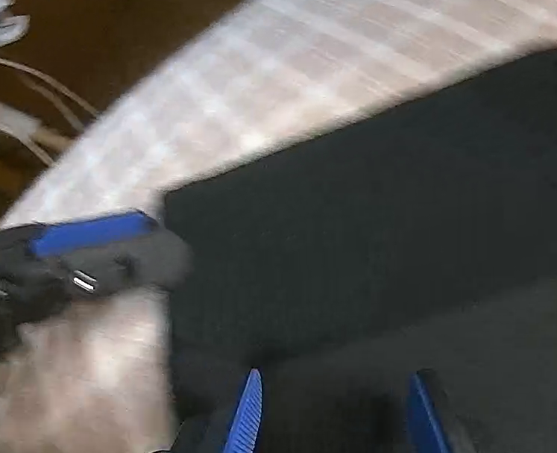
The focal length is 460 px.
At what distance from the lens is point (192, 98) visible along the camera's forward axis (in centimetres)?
25.7

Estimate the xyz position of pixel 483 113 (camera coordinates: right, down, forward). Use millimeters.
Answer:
(84, -48, 178)

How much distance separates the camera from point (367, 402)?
5.59 inches

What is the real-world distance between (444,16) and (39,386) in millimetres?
279

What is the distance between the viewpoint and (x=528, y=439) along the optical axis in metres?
0.116

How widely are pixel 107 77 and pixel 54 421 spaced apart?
1097 millimetres

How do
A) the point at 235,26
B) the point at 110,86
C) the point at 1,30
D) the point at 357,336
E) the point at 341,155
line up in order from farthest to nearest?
the point at 110,86, the point at 1,30, the point at 235,26, the point at 341,155, the point at 357,336

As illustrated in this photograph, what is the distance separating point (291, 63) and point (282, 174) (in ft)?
0.239

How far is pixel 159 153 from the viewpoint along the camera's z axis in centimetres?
24.4

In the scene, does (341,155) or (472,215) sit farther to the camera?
(341,155)

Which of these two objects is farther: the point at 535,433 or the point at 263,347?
the point at 263,347

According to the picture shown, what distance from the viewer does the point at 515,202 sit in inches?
6.10

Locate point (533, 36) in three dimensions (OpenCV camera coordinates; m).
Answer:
(0.121, -0.095, 0.188)

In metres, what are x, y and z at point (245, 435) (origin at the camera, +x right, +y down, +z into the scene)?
(-0.008, 0.045, 0.095)

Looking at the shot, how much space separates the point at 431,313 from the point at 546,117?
0.317 feet

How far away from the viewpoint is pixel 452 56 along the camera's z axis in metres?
0.200

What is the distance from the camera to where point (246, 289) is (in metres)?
0.182

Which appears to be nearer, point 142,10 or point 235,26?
point 235,26

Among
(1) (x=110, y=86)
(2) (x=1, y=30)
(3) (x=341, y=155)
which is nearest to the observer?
(3) (x=341, y=155)

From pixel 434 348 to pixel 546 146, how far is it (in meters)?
0.092

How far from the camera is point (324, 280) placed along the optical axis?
0.170m

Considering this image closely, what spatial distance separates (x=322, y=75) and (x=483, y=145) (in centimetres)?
9.0

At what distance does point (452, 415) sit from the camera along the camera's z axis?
0.290ft
